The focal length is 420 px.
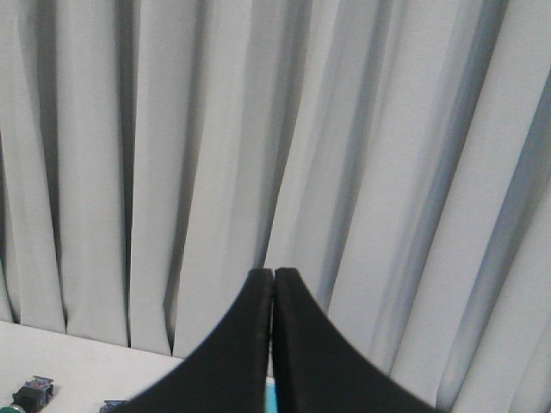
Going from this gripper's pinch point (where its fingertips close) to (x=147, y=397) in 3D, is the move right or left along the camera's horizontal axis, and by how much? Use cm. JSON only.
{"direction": "left", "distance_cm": 1.9}

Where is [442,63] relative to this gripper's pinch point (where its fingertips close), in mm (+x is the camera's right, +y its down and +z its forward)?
(193, -191, 387)

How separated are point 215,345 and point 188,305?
0.656 meters

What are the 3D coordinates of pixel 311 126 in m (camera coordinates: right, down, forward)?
(0.042, -0.092, 0.551)

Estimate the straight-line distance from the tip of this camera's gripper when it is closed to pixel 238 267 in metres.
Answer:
0.548

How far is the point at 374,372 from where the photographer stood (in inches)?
2.69

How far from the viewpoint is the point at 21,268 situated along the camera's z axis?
28.13 inches

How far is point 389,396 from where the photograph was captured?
0.200ft

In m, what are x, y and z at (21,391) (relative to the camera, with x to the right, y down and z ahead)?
(-0.368, 0.276, 0.605)

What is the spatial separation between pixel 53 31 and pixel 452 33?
52.0 cm

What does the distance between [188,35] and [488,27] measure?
0.373 meters

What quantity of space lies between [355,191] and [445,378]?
358 mm

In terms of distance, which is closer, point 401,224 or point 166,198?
point 401,224

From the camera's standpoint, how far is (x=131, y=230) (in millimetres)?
687

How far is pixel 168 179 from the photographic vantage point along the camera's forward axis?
0.619 meters

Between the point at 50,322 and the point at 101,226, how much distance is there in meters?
0.253

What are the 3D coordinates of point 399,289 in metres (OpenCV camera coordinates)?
(0.187, 0.142, 0.654)

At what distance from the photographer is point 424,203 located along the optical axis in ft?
1.947

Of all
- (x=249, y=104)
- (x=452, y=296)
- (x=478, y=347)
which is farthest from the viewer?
(x=478, y=347)

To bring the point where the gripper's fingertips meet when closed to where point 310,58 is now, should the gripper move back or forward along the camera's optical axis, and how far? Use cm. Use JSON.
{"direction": "forward", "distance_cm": 42.1}

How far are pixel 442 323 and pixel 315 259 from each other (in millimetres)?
208

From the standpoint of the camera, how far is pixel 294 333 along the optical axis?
81 mm

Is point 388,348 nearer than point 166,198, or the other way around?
point 166,198

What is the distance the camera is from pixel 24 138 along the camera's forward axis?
0.614 m

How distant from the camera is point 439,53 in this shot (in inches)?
19.75

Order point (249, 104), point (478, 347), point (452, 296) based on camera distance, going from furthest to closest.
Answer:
1. point (478, 347)
2. point (452, 296)
3. point (249, 104)
